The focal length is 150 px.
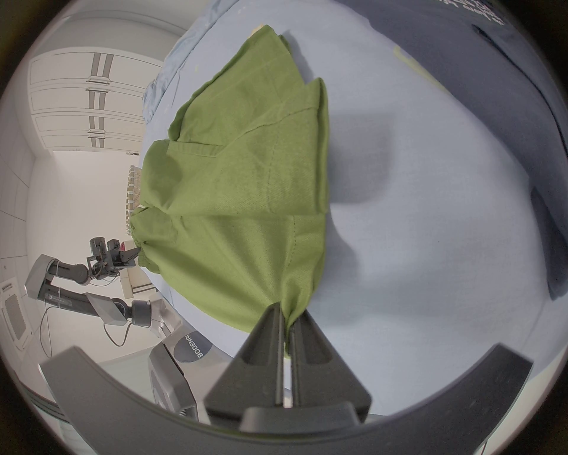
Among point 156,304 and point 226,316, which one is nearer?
point 226,316

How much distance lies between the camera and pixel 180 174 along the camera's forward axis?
162 mm

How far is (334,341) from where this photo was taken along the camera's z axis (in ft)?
0.27

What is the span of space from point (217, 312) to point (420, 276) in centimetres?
17.6

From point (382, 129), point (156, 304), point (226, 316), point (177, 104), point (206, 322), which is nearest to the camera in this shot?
point (382, 129)

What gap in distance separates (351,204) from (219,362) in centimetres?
26.0

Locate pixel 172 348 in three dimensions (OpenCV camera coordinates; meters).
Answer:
(-0.199, 0.216, 0.192)

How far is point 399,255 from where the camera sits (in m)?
0.06

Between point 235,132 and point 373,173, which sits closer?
point 373,173

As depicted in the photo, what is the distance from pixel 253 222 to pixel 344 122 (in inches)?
3.38

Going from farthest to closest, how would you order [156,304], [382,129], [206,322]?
1. [156,304]
2. [206,322]
3. [382,129]

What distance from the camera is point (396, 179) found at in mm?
61

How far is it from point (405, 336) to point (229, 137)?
0.623 feet

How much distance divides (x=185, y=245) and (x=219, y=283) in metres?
0.08

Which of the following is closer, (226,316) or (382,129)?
(382,129)

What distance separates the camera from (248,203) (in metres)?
0.07

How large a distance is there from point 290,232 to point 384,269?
0.06 metres

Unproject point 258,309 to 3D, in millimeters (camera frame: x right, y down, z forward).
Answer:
(-20, 65, 113)

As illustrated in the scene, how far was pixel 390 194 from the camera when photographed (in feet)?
0.21

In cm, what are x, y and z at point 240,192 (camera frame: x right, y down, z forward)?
(-2.1, -1.6, 7.1)

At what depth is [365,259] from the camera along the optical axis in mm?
71

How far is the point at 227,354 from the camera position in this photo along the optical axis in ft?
0.56

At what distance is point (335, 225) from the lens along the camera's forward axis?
8.0 cm
